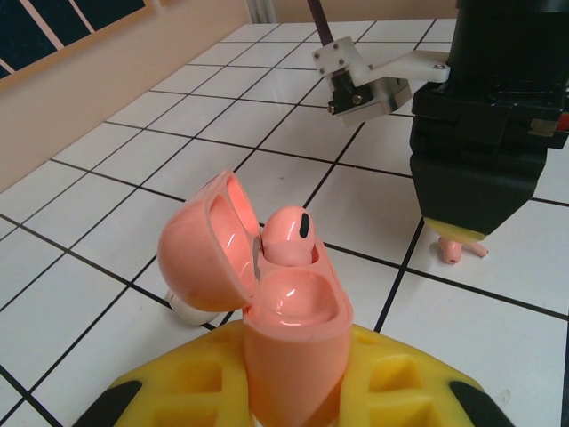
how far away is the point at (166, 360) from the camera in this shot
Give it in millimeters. 69 millimeters.
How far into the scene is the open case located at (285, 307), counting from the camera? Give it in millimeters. 72 millimeters.
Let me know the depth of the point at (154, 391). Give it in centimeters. 6.0 centimeters.
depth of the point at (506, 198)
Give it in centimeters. 17.2 centimeters.
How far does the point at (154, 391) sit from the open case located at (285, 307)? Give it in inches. 1.1 inches.
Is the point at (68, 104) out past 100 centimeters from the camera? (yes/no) No.
